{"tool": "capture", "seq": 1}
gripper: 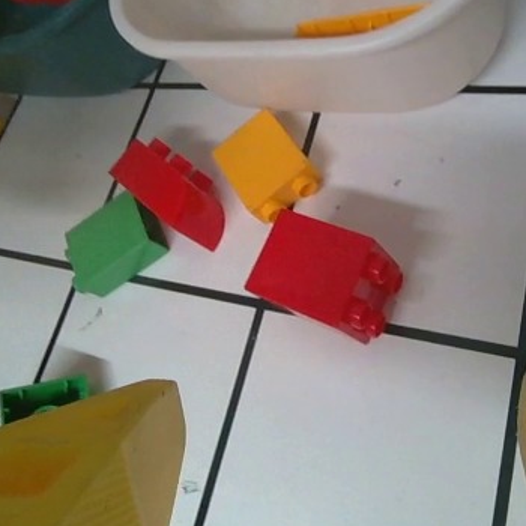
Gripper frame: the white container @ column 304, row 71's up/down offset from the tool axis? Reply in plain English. Go 0.016 m up.
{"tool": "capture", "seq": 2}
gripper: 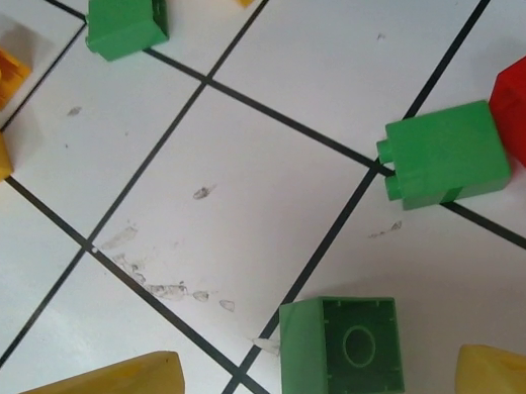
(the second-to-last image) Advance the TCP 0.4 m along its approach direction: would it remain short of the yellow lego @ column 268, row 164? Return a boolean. False
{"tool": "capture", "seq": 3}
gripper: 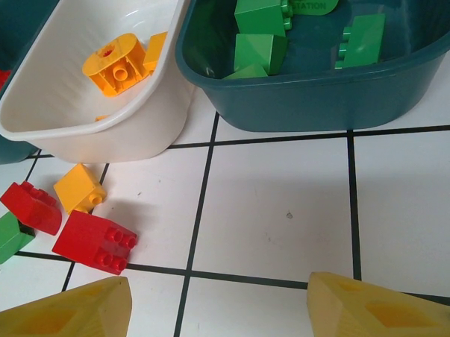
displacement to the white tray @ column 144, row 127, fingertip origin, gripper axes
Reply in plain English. 0.050 m left, 0.014 m up and 0.135 m forward.
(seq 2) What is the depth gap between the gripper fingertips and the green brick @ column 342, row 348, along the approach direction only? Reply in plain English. 0.029 m ahead.
